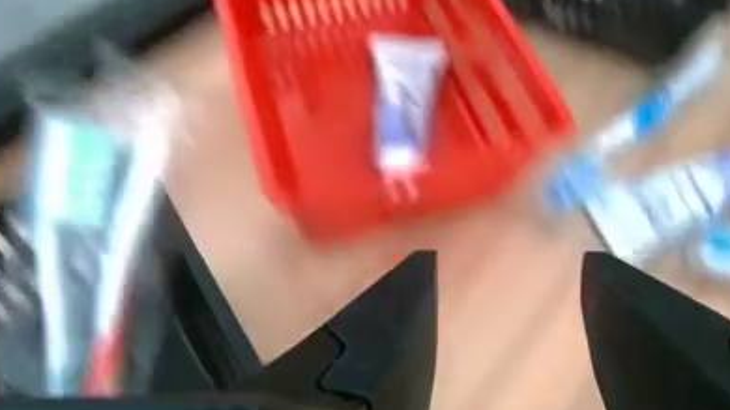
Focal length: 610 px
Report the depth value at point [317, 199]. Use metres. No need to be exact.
0.20 m

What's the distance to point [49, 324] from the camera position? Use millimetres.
175 mm

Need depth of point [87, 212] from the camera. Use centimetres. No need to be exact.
18 cm

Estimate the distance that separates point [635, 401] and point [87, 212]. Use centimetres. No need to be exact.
16 cm

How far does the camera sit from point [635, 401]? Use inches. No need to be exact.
3 in

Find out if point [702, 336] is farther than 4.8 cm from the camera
yes

